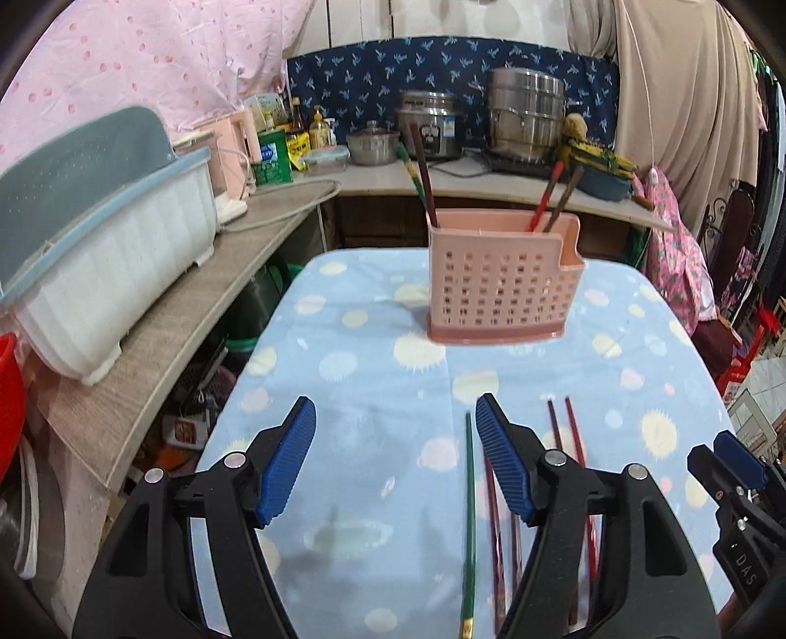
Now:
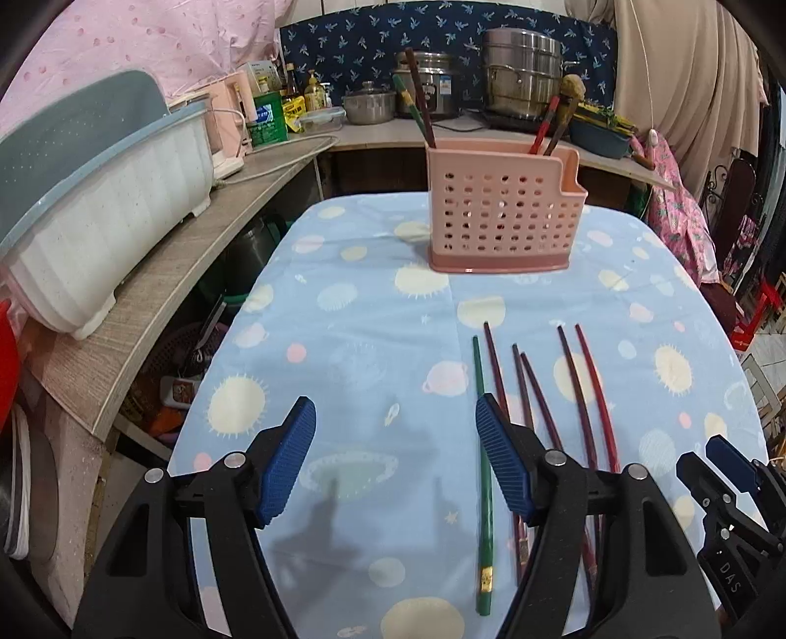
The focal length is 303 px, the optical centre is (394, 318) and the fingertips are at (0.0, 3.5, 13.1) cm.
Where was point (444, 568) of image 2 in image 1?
[430, 620]
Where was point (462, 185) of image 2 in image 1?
[461, 264]
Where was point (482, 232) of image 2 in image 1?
[480, 307]
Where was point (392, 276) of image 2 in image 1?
[391, 346]
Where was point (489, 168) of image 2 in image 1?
[489, 248]
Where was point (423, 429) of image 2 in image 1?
[416, 501]
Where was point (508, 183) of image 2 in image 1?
[508, 261]
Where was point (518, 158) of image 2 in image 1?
[518, 238]
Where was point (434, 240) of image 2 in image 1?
[432, 313]
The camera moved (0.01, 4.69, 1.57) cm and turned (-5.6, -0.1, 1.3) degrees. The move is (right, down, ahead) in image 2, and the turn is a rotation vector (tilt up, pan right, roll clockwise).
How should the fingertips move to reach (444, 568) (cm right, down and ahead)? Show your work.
Same point in image 1: (430, 620)
Lens distortion: too large to triangulate
Depth ~ 14.8 cm
Right of the camera ~ 3.3 cm
Down from the camera ~ 16.6 cm
From the fingertips = (right, down, depth) - fingertips = (3.3, 16.6, 14.8) - (0.0, 3.5, 13.1) = (3.3, 13.1, 1.7) cm
Would closing now pinch that exact spot? no
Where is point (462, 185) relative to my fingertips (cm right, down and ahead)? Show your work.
Same point in image 1: (461, 264)
Lens distortion: too large to triangulate
Depth ~ 27.4 cm
Right of the camera ~ 6.7 cm
Down from the camera ~ -13.2 cm
From the fingertips = (right, down, depth) - fingertips = (6.7, -13.2, 27.4) - (0.0, 3.5, 13.1) = (6.7, -16.7, 14.3) cm
Would closing now pinch that exact spot? no
